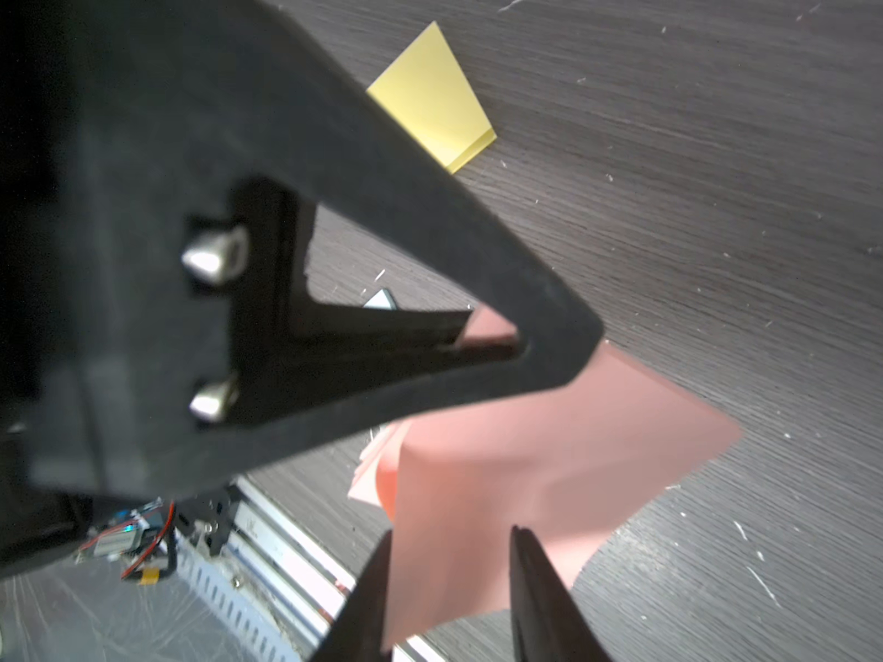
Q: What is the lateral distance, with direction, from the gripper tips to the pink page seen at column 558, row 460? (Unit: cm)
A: Right by 2.3 cm
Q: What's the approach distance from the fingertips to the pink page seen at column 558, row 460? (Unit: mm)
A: 9 mm
